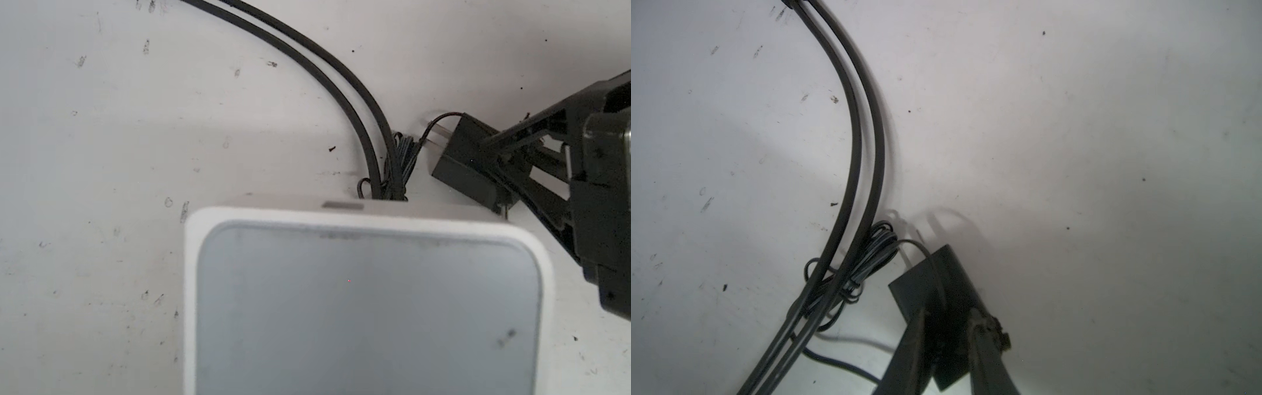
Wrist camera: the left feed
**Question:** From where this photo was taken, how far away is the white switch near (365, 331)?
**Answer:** ~7.3 cm

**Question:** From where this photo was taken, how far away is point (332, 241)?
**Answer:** ~7.3 cm

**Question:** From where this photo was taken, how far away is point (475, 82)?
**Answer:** ~26.7 cm

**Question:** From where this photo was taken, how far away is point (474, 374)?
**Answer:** ~7.1 cm

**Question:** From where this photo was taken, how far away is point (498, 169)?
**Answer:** ~19.5 cm

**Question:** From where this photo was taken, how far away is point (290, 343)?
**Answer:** ~7.5 cm

